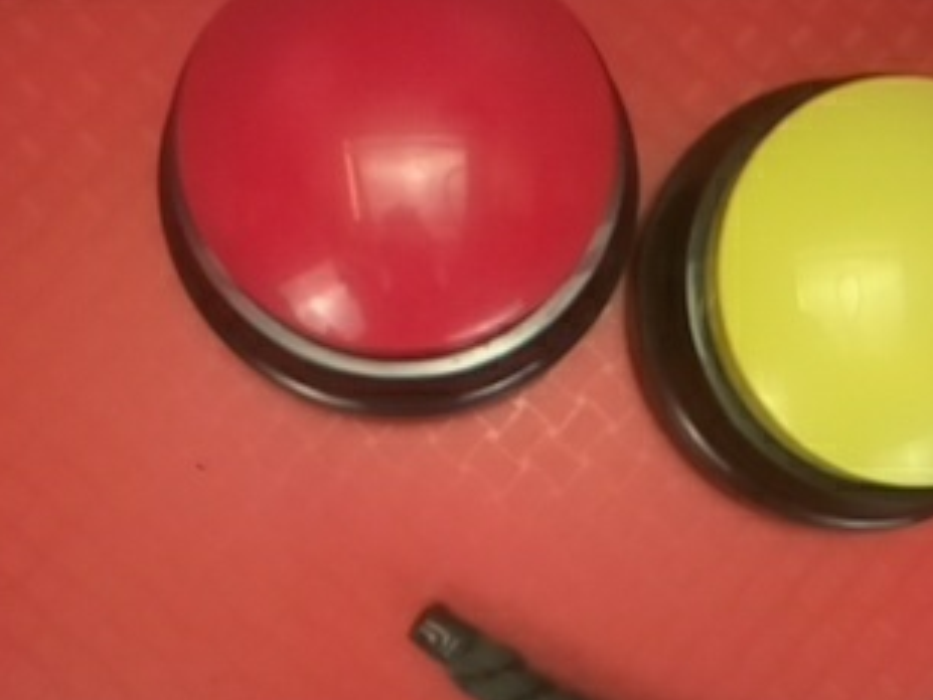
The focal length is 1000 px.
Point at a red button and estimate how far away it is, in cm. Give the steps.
Location: (397, 119)
Endpoints: (204, 246), (587, 42)
Span in the image = sqrt((587 - 204)^2 + (246 - 42)^2) = 434 px
Physical span: about 7.0 cm
Distance from the camera = focal length * physical span / span in the image = 1000 * 7.0 / 434 = 16.1 cm
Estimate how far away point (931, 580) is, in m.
0.203
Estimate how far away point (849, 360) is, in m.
0.163
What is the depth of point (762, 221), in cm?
16.3
